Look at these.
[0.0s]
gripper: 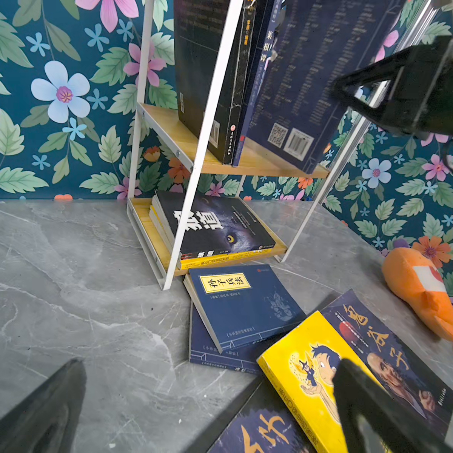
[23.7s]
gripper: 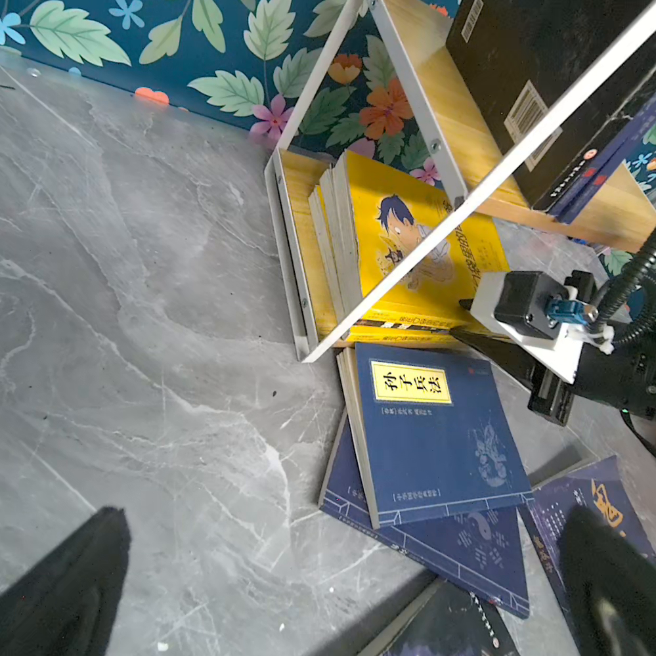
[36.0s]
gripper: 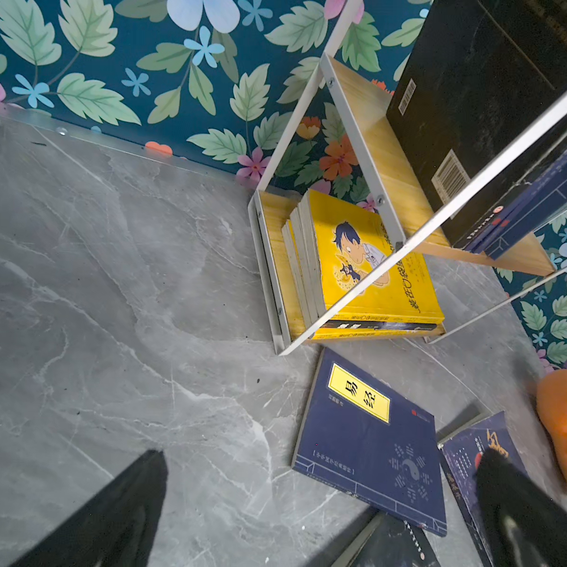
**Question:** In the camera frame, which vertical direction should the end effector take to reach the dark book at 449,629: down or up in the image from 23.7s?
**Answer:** down

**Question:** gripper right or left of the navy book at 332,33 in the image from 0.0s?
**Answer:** left

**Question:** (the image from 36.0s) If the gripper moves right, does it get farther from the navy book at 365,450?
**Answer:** nope

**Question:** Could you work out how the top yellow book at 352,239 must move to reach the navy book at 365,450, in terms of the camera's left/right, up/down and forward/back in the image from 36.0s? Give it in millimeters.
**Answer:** right by 10, down by 226, back by 40

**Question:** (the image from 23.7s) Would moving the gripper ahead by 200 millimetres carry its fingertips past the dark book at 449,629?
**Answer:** yep

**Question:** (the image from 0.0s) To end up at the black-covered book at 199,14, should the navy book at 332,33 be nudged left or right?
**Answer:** left

